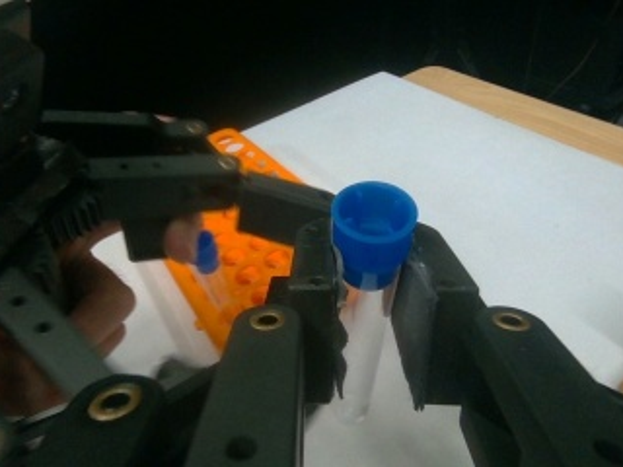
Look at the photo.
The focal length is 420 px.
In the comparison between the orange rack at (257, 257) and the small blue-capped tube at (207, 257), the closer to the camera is the small blue-capped tube.
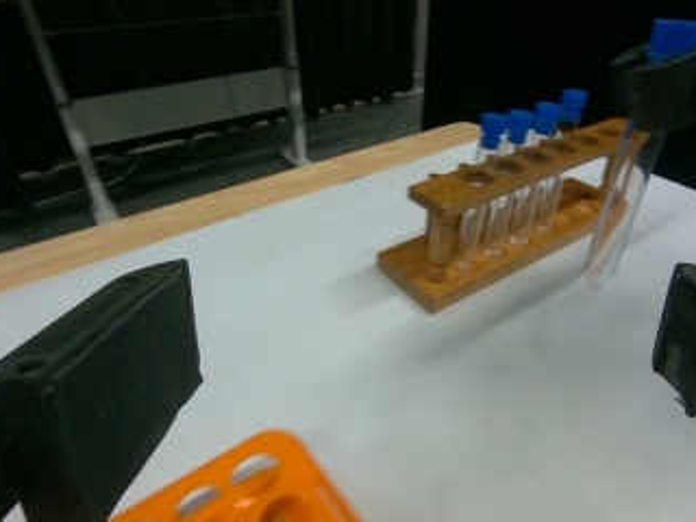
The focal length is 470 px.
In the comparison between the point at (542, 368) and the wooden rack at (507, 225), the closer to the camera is the point at (542, 368).
